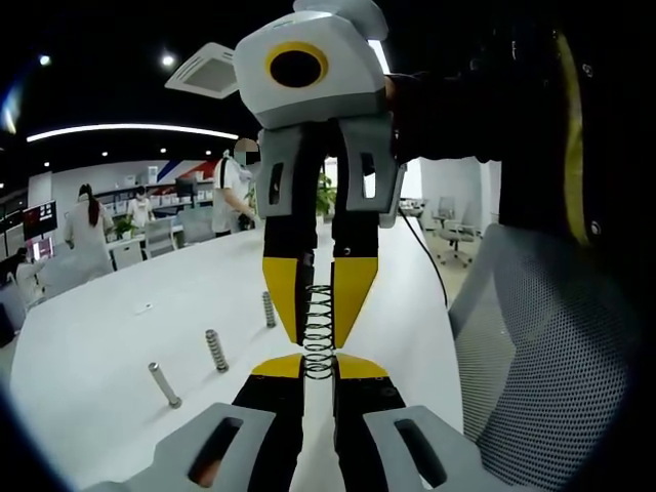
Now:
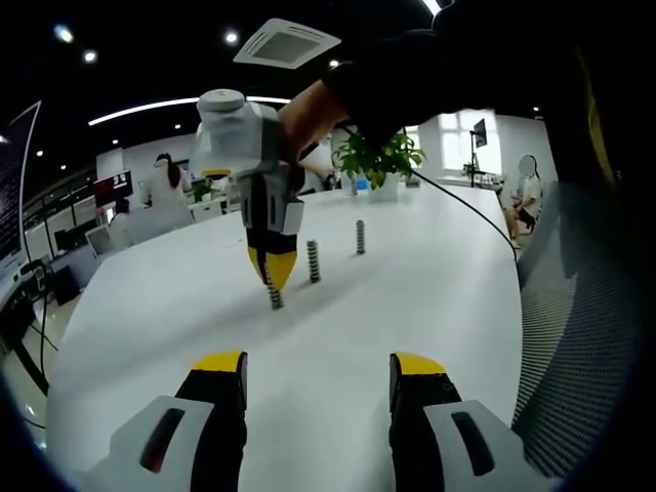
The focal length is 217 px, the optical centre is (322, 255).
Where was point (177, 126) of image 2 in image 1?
[105, 153]
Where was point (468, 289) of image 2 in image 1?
[398, 364]
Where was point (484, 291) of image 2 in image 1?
[416, 363]
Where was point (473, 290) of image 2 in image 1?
[403, 364]
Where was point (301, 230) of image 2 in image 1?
[211, 290]
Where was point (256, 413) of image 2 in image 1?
out of view
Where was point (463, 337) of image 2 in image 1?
hidden
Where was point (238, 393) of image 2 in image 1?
on the gripper
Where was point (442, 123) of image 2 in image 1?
hidden
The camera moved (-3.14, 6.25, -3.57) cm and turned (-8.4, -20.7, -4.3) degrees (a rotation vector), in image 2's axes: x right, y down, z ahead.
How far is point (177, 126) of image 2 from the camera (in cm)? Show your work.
Match in image 1: (105, 153)
Lens distortion: too large to triangulate
Depth ≈ 378.1 cm
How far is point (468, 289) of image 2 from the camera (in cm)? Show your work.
Match in image 1: (398, 364)
Lens distortion: too large to triangulate
Depth ≈ 22.9 cm
